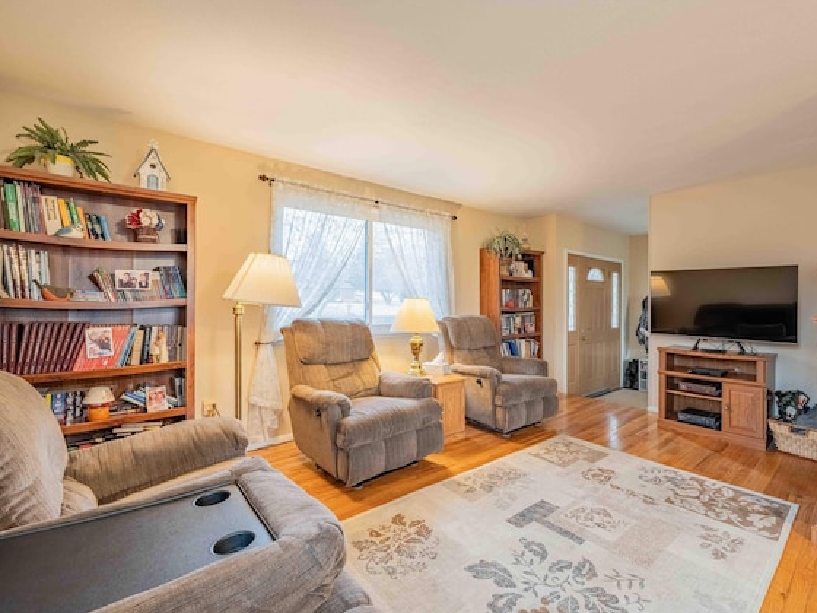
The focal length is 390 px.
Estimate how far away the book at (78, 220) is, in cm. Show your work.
Edges: (76, 206), (79, 238)
Real size: about 18.1 cm
Size in pixels = sqrt((79 - 76)^2 + (238 - 206)^2) = 32 px
Distance = focal length * real size / size in pixels = 390 * 18.1 / 32 = 220.6 cm
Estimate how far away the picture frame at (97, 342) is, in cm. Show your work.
Edges: (99, 326), (99, 358)
Real size: about 18.3 cm
Size in pixels = 358 - 326 = 32 px
Distance = focal length * real size / size in pixels = 390 * 18.3 / 32 = 223.0 cm
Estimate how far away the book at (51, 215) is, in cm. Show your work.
Edges: (45, 194), (52, 235)
Real size: about 22.1 cm
Size in pixels = sqrt((52 - 45)^2 + (235 - 194)^2) = 42 px
Distance = focal length * real size / size in pixels = 390 * 22.1 / 42 = 205.2 cm
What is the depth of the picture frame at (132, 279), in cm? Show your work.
Edges: (114, 280), (151, 280)
Real size: about 22.8 cm
Size in pixels = 151 - 114 = 37 px
Distance = focal length * real size / size in pixels = 390 * 22.8 / 37 = 240.3 cm
